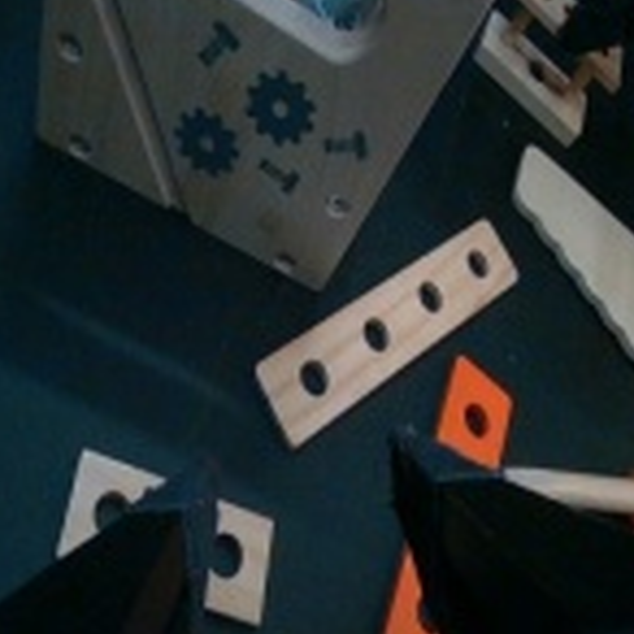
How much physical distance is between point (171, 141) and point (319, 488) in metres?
0.108

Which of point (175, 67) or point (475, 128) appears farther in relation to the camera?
point (475, 128)

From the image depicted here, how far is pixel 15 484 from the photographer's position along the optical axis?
8.25 inches

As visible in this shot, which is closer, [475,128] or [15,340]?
[15,340]

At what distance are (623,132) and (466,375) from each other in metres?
0.191

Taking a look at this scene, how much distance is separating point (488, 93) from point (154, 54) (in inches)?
8.22

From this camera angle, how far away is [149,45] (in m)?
0.216

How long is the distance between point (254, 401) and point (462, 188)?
0.144 m

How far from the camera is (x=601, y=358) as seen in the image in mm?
334

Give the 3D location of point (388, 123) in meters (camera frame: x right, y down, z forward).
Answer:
(0.022, -0.045, 0.217)

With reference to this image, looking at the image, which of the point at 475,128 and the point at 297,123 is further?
the point at 475,128

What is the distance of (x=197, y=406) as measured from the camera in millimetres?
242

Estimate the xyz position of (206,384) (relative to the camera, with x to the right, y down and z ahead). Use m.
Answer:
(-0.040, 0.018, 0.246)

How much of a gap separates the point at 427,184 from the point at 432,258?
34 mm

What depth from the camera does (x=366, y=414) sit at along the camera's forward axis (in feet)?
0.883

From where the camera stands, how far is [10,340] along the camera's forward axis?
0.735 ft

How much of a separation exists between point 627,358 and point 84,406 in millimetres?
259

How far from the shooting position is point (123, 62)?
22.3 centimetres

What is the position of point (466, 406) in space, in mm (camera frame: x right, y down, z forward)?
(62, 28, 286)

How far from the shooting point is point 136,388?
0.236 metres

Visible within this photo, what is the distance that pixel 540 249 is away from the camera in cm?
34.3
